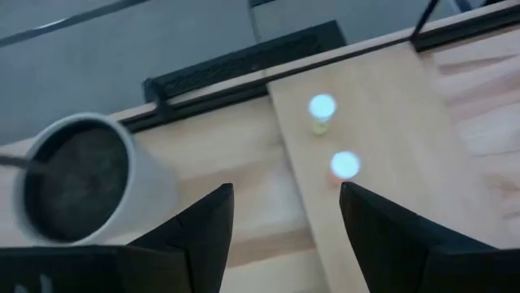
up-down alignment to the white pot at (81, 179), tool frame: 6.5 cm down
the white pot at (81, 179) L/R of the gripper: Left
